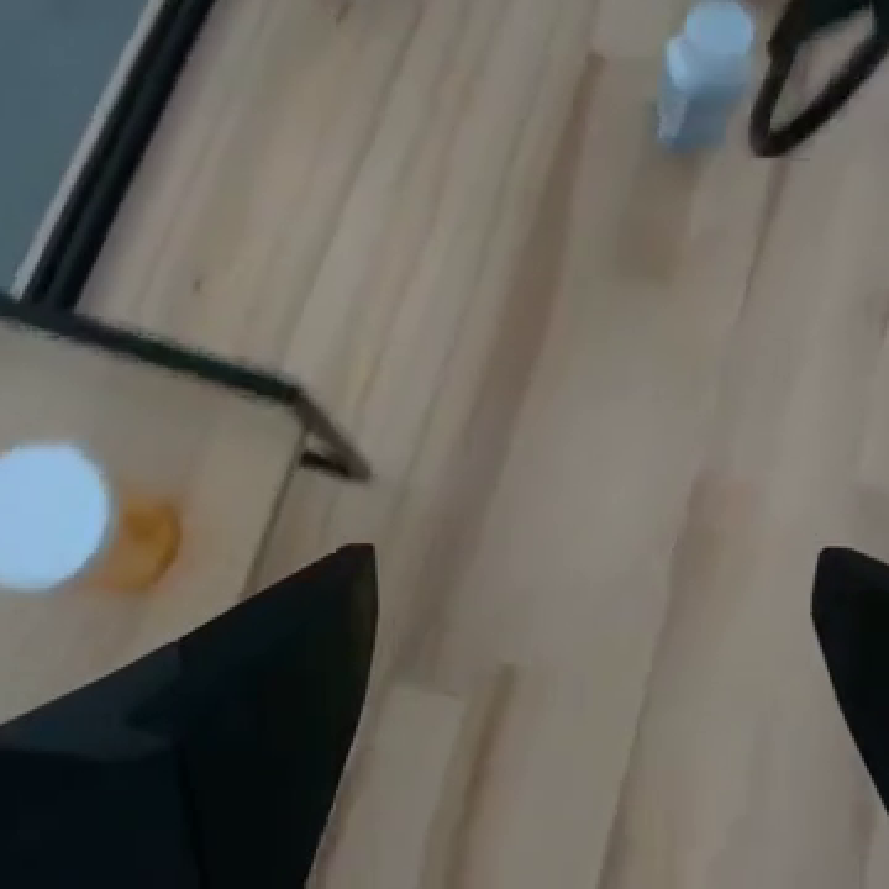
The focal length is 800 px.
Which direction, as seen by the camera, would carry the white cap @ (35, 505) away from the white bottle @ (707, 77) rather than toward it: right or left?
left
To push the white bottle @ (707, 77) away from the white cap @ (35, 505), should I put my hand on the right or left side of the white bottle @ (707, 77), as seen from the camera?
left
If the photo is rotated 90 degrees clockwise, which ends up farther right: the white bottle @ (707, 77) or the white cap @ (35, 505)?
the white bottle
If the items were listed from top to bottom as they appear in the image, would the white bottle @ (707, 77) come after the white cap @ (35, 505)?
no
